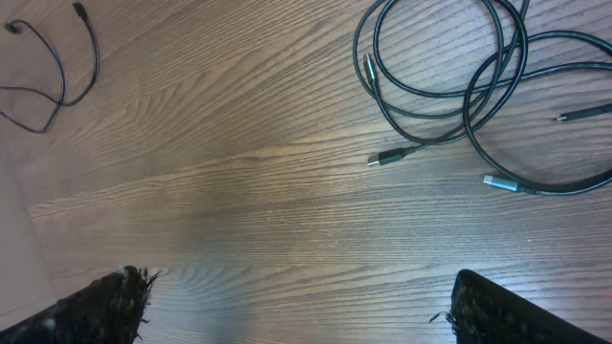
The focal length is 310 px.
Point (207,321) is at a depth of 52.3cm.
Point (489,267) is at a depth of 30.8cm.
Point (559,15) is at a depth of 24.8cm.
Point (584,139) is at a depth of 25.5cm.
